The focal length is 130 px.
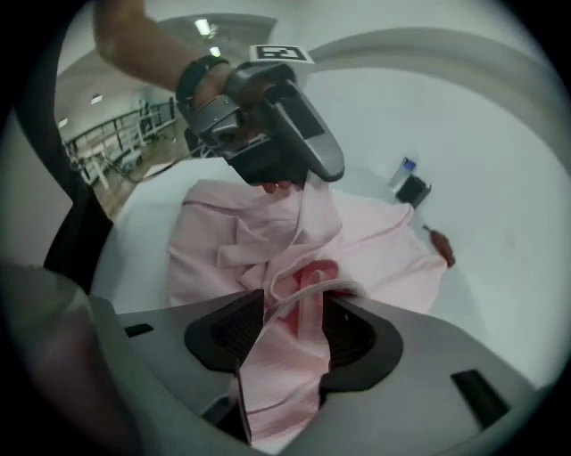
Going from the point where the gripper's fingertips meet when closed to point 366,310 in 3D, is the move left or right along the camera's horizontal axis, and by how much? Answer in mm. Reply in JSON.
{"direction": "right", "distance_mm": 44}

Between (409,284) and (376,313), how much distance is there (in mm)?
249

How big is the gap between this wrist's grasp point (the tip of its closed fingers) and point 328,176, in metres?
0.10

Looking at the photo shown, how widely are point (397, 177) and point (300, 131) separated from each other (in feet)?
2.14

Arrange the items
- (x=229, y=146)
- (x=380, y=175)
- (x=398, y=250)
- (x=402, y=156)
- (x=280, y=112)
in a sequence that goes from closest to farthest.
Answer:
1. (x=280, y=112)
2. (x=229, y=146)
3. (x=398, y=250)
4. (x=402, y=156)
5. (x=380, y=175)

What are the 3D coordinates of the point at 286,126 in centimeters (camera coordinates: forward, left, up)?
(9.5, 0.3, 8.2)

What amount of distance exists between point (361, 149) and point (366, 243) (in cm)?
73.2

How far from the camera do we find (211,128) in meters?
0.10

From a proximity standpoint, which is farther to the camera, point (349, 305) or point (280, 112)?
point (280, 112)

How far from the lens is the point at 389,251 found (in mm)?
271

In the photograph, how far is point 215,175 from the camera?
32.6 centimetres

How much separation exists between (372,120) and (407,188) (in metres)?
0.47

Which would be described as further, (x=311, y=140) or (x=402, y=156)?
(x=402, y=156)

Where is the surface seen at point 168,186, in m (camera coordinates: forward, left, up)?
(0.263, 0.309, 0.103)

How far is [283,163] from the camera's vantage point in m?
0.15

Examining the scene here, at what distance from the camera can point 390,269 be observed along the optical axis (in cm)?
23.7

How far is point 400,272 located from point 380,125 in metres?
0.77

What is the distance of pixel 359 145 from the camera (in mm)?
712

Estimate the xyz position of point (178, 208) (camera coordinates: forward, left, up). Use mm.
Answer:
(234, 234, 39)

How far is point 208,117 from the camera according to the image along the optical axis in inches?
3.86

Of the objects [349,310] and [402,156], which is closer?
[349,310]

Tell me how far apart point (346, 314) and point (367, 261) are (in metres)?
0.21

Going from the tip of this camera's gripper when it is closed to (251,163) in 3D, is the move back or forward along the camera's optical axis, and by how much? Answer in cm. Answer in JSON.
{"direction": "forward", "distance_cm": 4.2}

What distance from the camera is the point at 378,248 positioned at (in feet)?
0.88

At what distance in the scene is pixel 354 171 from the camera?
57.6 centimetres

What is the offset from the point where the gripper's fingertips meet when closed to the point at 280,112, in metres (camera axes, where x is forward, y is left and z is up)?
(-0.016, 0.001, 0.147)

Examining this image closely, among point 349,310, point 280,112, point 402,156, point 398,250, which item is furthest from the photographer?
point 402,156
